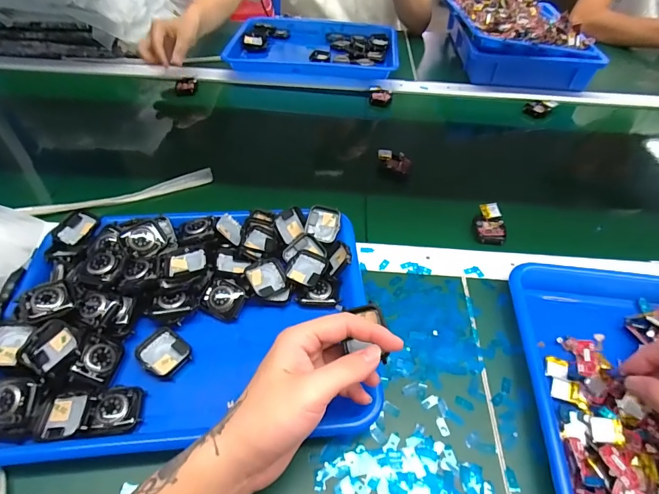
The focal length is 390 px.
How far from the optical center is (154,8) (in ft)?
2.590

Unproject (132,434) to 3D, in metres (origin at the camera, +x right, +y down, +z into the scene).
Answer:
(-0.159, 0.152, 0.316)

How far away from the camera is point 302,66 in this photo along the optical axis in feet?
2.363

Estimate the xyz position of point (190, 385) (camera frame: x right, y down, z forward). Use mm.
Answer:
(-127, 126, 356)

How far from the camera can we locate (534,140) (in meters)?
1.234

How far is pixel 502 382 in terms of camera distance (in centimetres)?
36.2

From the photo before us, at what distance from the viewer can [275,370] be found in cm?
25.5

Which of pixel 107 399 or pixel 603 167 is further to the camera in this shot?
pixel 603 167

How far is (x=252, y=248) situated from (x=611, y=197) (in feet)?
4.273

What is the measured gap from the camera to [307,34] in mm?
837

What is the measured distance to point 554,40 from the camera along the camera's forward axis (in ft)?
2.330

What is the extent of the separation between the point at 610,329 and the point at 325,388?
326mm

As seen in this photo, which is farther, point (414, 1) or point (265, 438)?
point (414, 1)

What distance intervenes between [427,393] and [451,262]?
16.1cm

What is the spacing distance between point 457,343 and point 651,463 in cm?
16.3

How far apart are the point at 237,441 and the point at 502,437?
0.748 feet

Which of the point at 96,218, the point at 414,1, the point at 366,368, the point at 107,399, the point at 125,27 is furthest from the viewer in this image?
the point at 414,1

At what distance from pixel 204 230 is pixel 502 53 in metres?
0.615

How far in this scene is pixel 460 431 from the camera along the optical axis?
33.2 cm

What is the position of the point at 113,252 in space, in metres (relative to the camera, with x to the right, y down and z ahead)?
(-0.214, 0.005, 0.386)

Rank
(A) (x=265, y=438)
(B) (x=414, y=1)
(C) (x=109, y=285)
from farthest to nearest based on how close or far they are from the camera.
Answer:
(B) (x=414, y=1)
(C) (x=109, y=285)
(A) (x=265, y=438)

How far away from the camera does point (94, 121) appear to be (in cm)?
86.7

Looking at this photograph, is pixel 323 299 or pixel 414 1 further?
pixel 414 1
